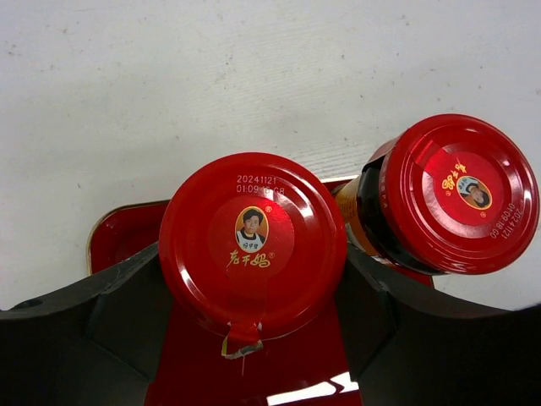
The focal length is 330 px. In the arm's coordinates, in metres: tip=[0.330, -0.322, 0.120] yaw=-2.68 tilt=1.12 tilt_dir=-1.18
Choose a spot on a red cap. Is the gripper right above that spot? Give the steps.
Red cap: at (252, 241)
Going straight down, the gripper lands at: (253, 244)
Error right in the image ≈ -0.004 m
Error up in the image ≈ -0.004 m
Image right, in the arm's axes = (cos(yaw), sin(yaw)) = (cos(-2.68), sin(-2.68)) = (-0.895, -0.445)
Image up, in the arm's axes = (-sin(yaw), cos(yaw)) = (0.445, -0.895)
Move = error right · image right + error up · image up = -0.004 · (-0.895, -0.445) + (-0.004) · (0.445, -0.895) = (0.002, 0.005) m
Target = tip + move = (0.330, -0.322) + (0.002, 0.005) = (0.332, -0.317) m
Distance to move = √(0.002² + 0.005²) = 0.005 m
Lined up (within 0.02 m)? 0.005 < 0.02, so yes
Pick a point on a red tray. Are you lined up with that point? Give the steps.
Red tray: at (118, 233)
Going straight down, the gripper lands at: (253, 244)
Error right in the image ≈ -0.087 m
Error up in the image ≈ 0.019 m
Image right, in the arm's axes = (cos(yaw), sin(yaw)) = (cos(-2.68), sin(-2.68)) = (-0.895, -0.445)
Image up, in the arm's axes = (-sin(yaw), cos(yaw)) = (0.445, -0.895)
Move = error right · image right + error up · image up = -0.087 · (-0.895, -0.445) + 0.019 · (0.445, -0.895) = (0.086, 0.022) m
Target = tip + move = (0.330, -0.322) + (0.086, 0.022) = (0.416, -0.300) m
Distance to move = √(0.086² + 0.022²) = 0.089 m
Lined up (within 0.02 m)? 0.089 ≥ 0.02, so no
